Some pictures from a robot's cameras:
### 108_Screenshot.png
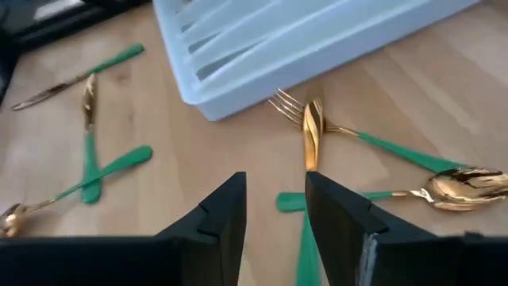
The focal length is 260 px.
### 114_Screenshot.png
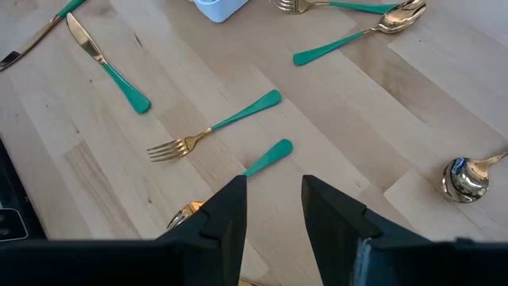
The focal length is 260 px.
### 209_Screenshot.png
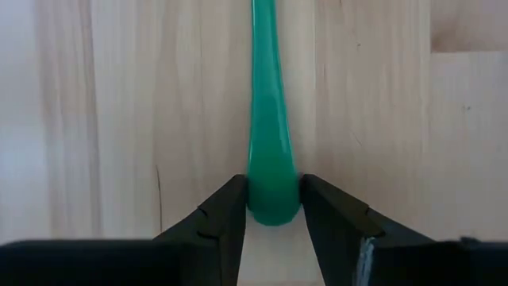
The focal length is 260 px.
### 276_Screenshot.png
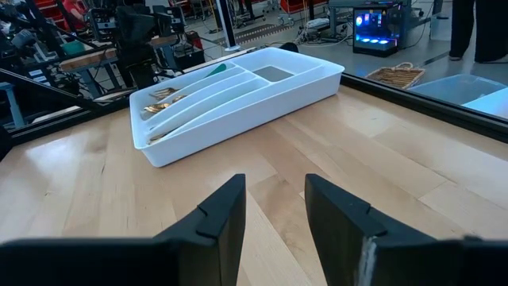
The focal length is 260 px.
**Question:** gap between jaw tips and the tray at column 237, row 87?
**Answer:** ~17.3 inches.

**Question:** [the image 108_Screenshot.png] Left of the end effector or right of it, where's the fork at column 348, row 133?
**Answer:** Right.

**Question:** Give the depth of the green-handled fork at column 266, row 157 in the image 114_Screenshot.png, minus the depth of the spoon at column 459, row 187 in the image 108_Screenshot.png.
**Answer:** 4.1 inches.

